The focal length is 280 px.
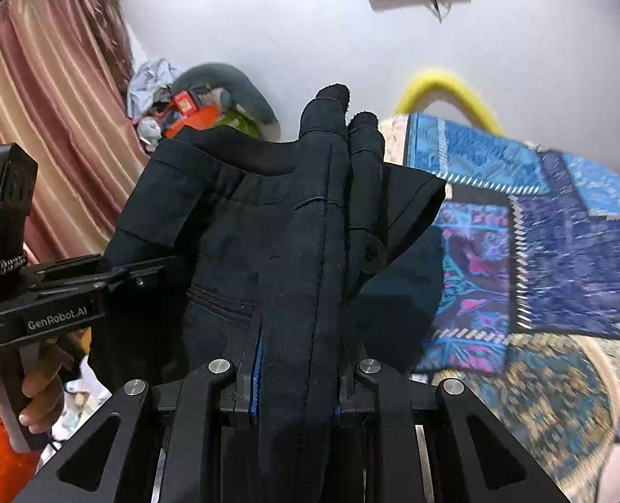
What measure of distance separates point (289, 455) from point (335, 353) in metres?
0.034

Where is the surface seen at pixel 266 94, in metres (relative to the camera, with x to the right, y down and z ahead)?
(-0.224, -0.860, 1.316)

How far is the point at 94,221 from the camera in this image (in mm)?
1154

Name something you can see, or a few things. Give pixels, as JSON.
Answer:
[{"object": "patterned quilt", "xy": [544, 263]}, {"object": "pants", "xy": [218, 228]}]

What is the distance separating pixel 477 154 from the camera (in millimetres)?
387

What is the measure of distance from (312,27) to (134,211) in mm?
1276

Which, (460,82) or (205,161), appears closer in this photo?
(205,161)

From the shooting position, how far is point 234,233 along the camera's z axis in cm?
17.0

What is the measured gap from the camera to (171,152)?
6.00 inches

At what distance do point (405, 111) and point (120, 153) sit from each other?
5.080 feet

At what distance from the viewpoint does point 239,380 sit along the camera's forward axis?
7.1 cm

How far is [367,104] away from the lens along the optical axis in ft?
3.779

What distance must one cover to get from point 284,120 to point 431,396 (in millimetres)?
1552

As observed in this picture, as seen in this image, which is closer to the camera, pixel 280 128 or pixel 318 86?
pixel 318 86

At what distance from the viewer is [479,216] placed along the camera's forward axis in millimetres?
332

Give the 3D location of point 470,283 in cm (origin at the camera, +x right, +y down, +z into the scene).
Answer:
(19.7, 3.9, 29.3)

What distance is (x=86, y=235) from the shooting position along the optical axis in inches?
44.22

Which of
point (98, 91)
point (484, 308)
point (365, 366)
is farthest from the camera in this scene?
point (98, 91)
